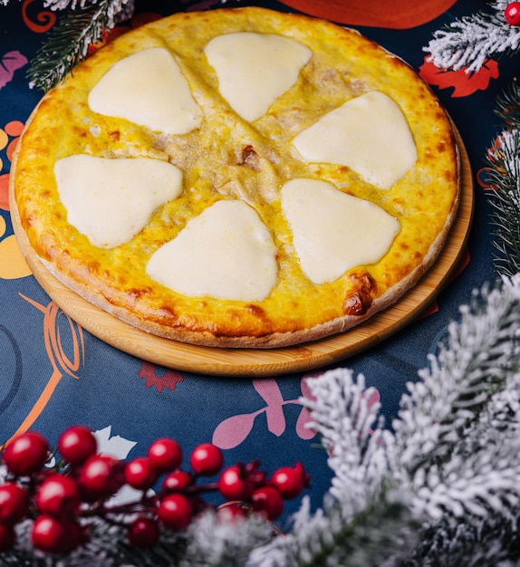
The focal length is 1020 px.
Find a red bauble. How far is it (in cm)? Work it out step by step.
Position in the image: (54, 534)
Endpoints: (33, 530), (80, 540)
Apparent size = √((80 - 33)² + (540 - 530)²) = 48 px
Real size ≈ 2.0 cm
Depth = focal length · real size / apparent size = 1020 · 2.0 / 48 = 42.5 cm
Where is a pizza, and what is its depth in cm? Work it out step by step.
Position in the image: (239, 177)
Endpoints: (11, 181), (457, 177)
Apparent size = √((457 - 11)² + (181 - 177)²) = 446 px
Real size ≈ 31.1 cm
Depth = focal length · real size / apparent size = 1020 · 31.1 / 446 = 71.1 cm
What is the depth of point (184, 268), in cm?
66.1
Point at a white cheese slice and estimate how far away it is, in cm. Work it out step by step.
Position in the image: (219, 255)
Endpoints: (147, 265), (275, 247)
Apparent size = √((275 - 147)² + (265 - 247)²) = 129 px
Real size ≈ 8.5 cm
Depth = focal length · real size / apparent size = 1020 · 8.5 / 129 = 67.2 cm
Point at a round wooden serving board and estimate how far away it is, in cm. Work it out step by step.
Position in the image: (263, 358)
Endpoints: (85, 329), (440, 289)
Apparent size = √((440 - 85)² + (329 - 289)²) = 357 px
Real size ≈ 23.4 cm
Depth = focal length · real size / apparent size = 1020 · 23.4 / 357 = 66.9 cm
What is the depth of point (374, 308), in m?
0.670
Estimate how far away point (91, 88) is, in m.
0.740
